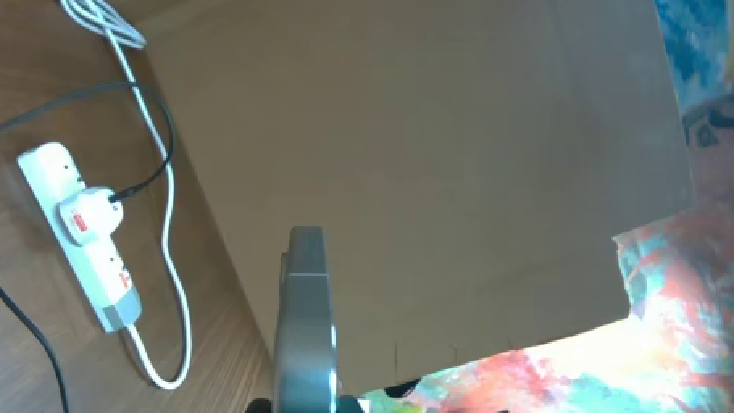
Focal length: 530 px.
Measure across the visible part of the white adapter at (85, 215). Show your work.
Real span ≈ 20.1 cm
Opposite edges: (48, 142), (137, 316)
Span in the image = √((137 - 48)² + (316 - 142)²) = 195 px
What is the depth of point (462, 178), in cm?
86.8
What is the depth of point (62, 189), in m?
0.515
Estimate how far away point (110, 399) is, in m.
0.522
